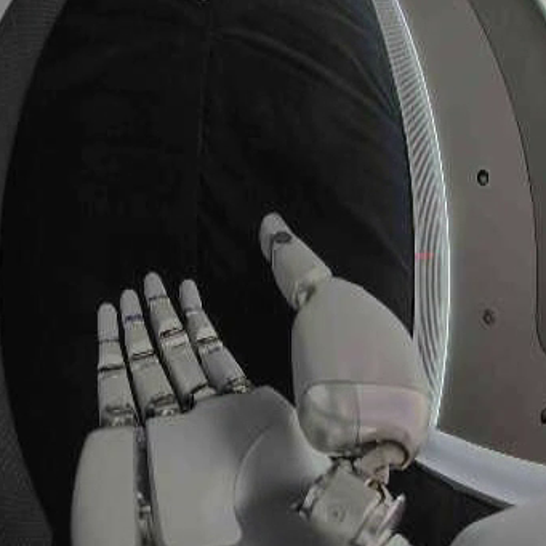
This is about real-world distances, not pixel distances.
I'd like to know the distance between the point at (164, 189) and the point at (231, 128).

28.4 centimeters

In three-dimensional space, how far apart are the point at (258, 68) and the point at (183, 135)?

42.2 centimeters

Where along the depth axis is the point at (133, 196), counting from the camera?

51.0 centimeters

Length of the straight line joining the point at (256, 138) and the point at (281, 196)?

18.8 centimeters

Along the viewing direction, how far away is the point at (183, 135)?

58.1 centimeters

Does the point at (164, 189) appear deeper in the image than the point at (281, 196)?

No

